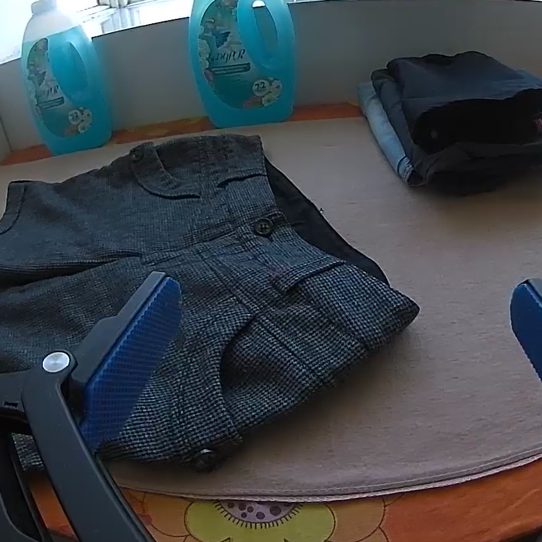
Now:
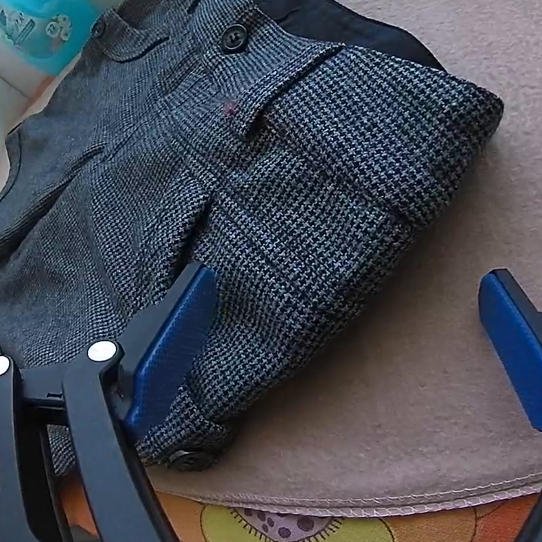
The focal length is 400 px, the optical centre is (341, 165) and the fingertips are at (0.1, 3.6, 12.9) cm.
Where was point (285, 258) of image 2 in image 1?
[304, 354]
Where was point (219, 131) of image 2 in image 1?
[264, 283]
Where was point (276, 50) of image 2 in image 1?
[295, 248]
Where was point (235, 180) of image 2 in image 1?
[273, 312]
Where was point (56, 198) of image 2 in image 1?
[84, 268]
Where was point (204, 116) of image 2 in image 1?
[251, 271]
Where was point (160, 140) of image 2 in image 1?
[210, 272]
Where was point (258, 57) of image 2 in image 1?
[282, 248]
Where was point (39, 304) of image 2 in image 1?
[42, 337]
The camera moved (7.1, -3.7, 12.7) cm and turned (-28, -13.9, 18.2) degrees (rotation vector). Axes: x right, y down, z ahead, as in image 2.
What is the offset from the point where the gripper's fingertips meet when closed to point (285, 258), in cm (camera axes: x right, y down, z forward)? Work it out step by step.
In image 1: (304, 354)
Lens distortion: significant, but it mostly cancels in the depth
Corrected for the turn = (304, 354) rotated by (28, 13.9, -18.2) degrees = (427, 137)
Disparity in x = 427 - 285 = 142 px
Pixels from centre = 427 - 341 = 86 px
Depth = (focal length × move right - pixels from centre × move ahead) / disparity = (400 × 7.1 - 86 × 12.7) / 142 = (2840 - 1092.2) / 142 = 1747.8 / 142 = 12.3 cm
Right of the camera = (x - centre x) × depth / focal length = (285 - 341) × 12.3 / 400 = -1.7 cm
Down from the camera = (y - centre y) × depth / focal length = (258 - 165) × 12.3 / 400 = 2.9 cm
Offset = (right, down, depth) - fingertips = (-1.7, 2.9, 12.3) - (0.1, 3.6, 12.9) = (-1.8, -0.7, -0.6) cm
Would the fingertips close on that exact spot? yes
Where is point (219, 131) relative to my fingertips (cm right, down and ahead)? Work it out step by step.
In image 1: (264, 283)
Lens distortion: small
Corrected for the turn = (264, 283) rotated by (28, 13.9, -18.2) degrees = (371, 87)
Disparity in x = 371 - 219 = 152 px
Pixels from centre = 371 - 341 = 30 px
Depth = (focal length × move right - pixels from centre × move ahead) / disparity = (400 × 7.1 - 30 × 12.7) / 152 = (2840 - 381) / 152 = 2459 / 152 = 16.2 cm
Right of the camera ≈ -5.1 cm
Down from the camera ≈ -1.4 cm
Offset = (right, down, depth) - fingertips = (-5.1, -1.4, 16.2) - (0.1, 3.6, 12.9) = (-5.2, -5.0, 3.3) cm
Would the fingertips close on that exact spot? no
